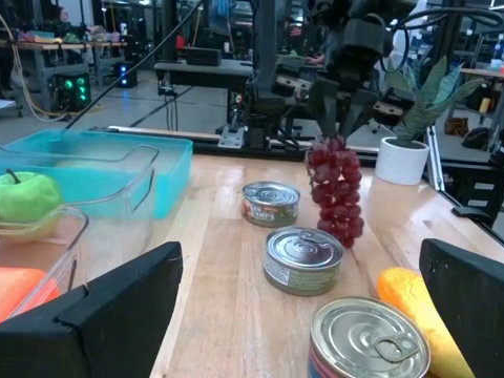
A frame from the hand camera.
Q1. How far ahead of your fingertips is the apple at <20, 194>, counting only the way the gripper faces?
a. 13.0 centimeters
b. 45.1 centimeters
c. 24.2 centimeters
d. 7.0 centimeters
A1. c. 24.2 centimeters

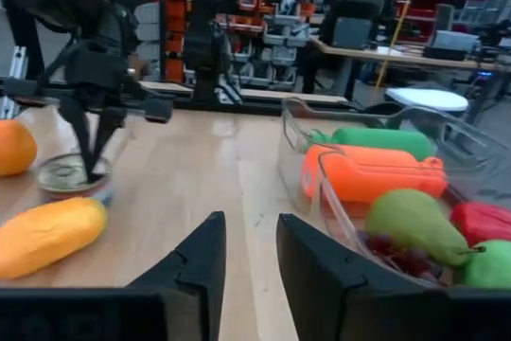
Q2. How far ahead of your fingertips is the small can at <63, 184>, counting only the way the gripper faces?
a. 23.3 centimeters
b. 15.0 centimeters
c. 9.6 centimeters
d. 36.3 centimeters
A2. a. 23.3 centimeters

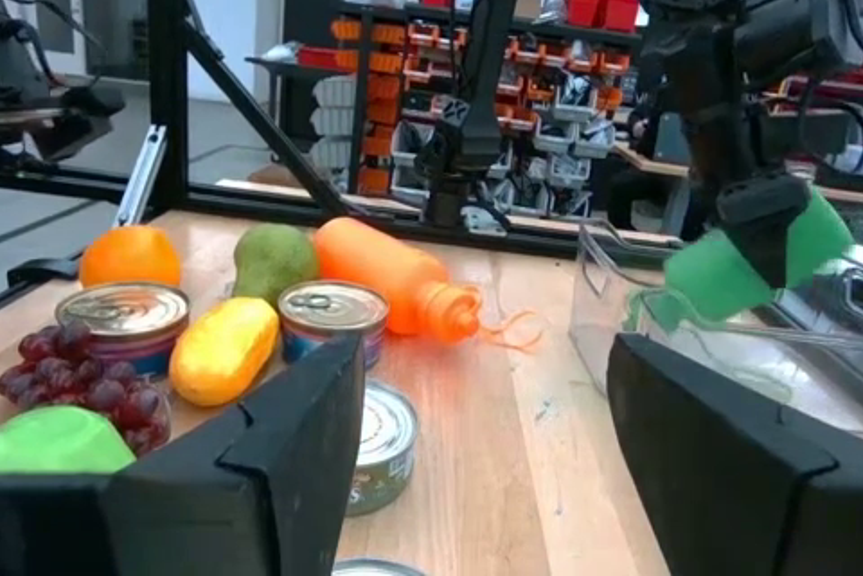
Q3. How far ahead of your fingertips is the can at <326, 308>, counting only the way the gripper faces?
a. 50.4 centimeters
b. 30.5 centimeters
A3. b. 30.5 centimeters

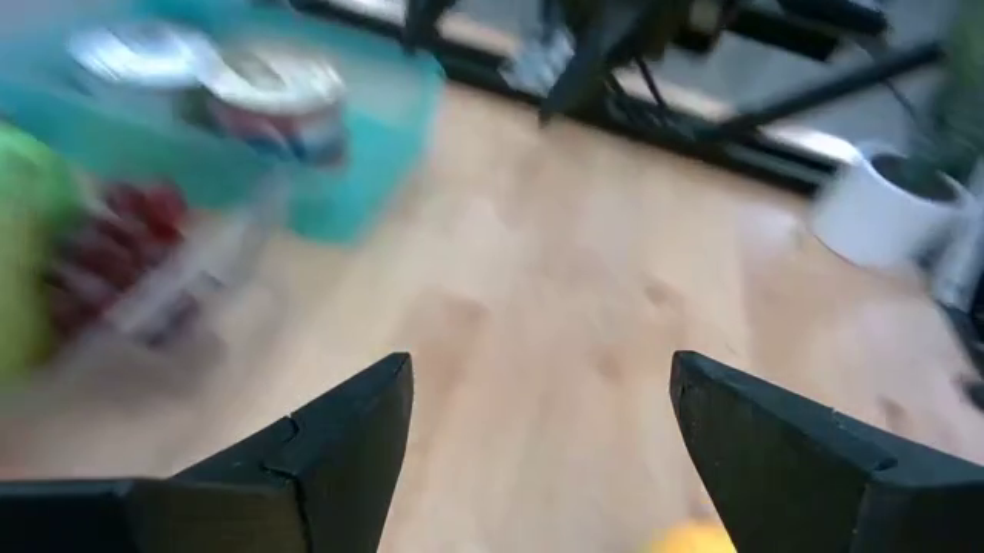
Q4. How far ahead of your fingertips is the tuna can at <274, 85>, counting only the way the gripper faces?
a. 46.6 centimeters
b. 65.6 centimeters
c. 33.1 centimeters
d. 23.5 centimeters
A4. d. 23.5 centimeters

